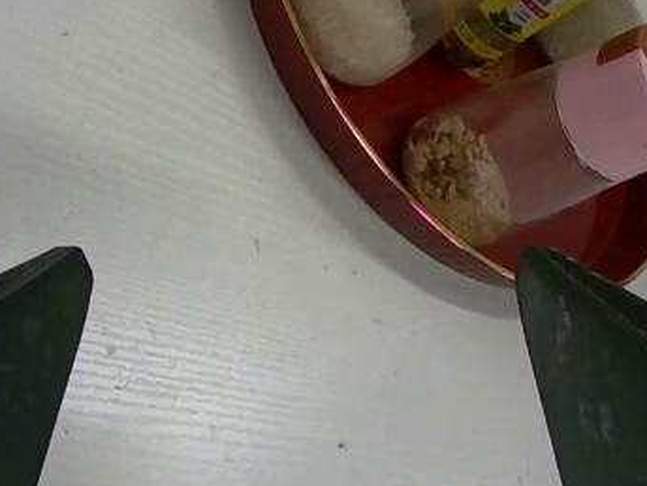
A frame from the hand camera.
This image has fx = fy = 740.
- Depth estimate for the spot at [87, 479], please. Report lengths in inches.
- 7.9 inches
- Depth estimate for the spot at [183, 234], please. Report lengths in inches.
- 9.4 inches
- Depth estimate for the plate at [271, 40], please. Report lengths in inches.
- 10.9 inches
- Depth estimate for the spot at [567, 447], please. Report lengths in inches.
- 4.9 inches
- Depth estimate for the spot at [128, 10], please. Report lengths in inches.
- 9.8 inches
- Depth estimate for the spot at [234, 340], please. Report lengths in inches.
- 9.5 inches
